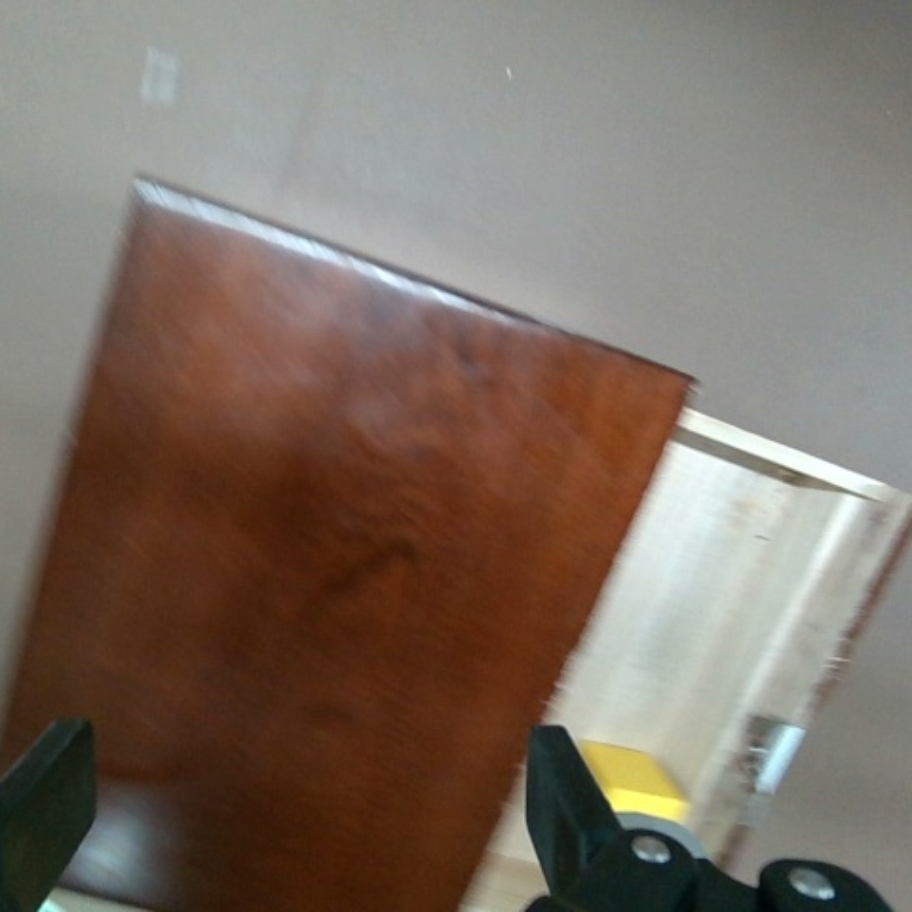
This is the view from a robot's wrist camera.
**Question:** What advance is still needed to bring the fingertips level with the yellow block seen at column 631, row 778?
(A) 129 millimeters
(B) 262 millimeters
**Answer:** B

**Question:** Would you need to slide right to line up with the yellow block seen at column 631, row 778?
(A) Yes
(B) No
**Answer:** A

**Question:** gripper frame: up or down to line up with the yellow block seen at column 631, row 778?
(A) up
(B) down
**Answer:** B

